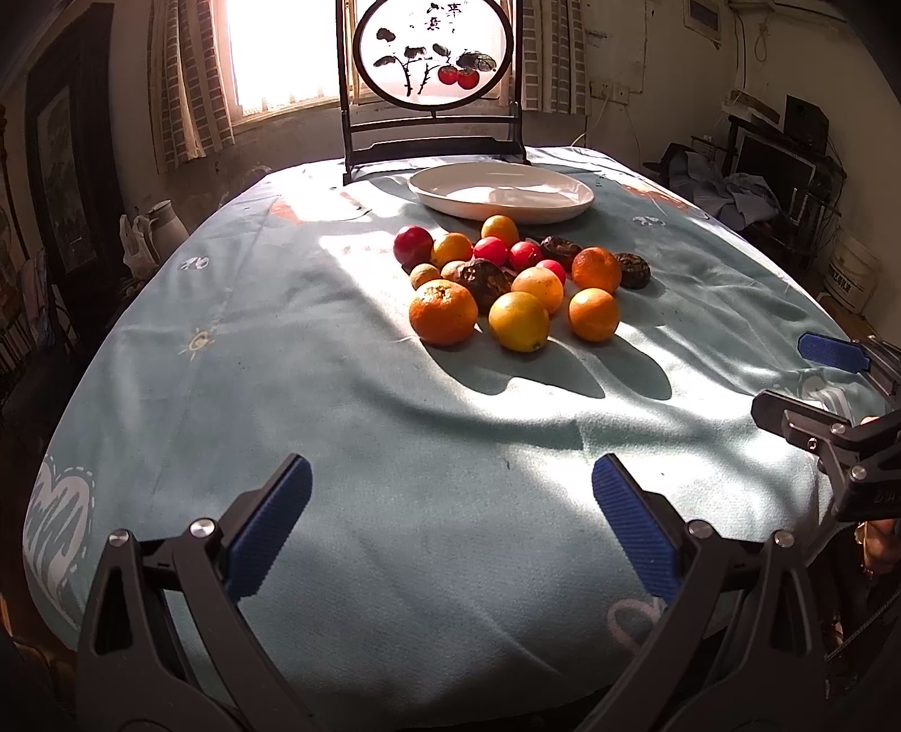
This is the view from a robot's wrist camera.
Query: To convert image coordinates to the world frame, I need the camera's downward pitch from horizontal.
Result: 46 degrees
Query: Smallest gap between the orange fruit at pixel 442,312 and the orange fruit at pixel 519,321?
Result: 0.9 centimetres
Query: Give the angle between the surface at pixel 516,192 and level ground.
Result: 1 degree
